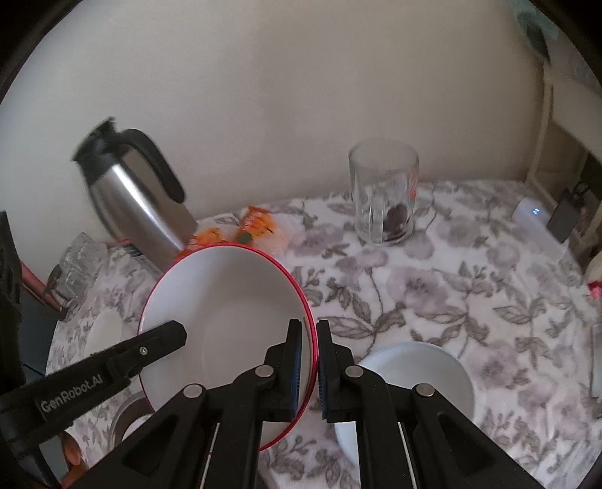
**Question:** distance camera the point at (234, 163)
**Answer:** 0.371 metres

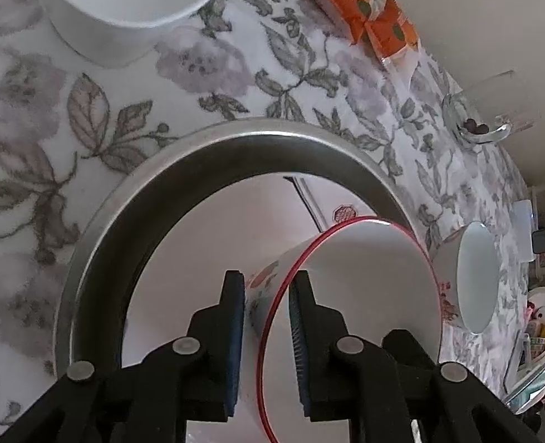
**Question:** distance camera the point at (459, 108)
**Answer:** 0.391 metres

